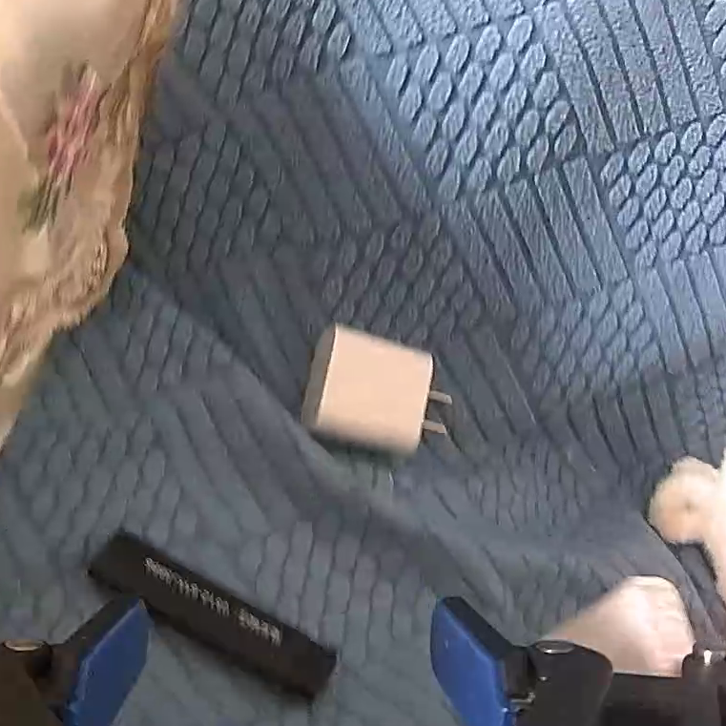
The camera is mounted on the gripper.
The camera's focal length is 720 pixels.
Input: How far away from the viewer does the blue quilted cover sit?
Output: 0.202 m
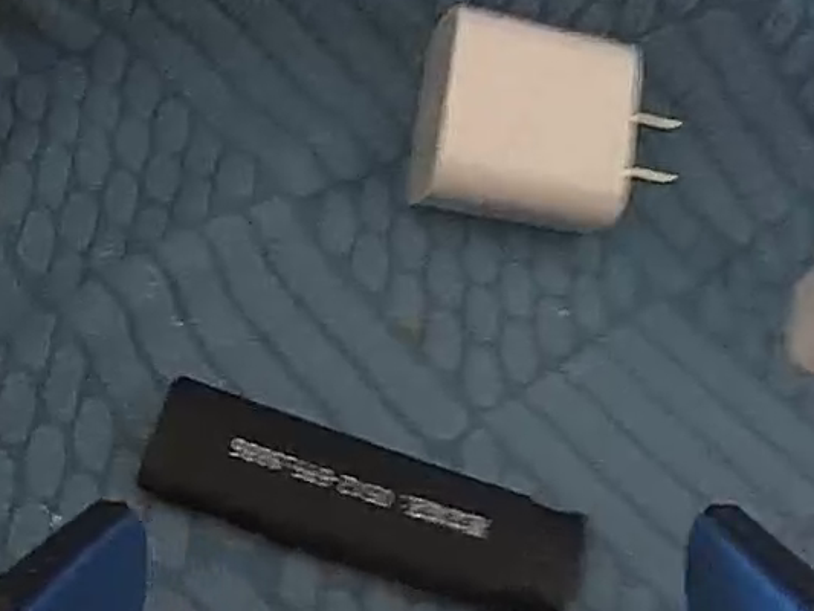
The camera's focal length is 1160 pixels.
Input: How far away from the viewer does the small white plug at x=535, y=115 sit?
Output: 0.209 m
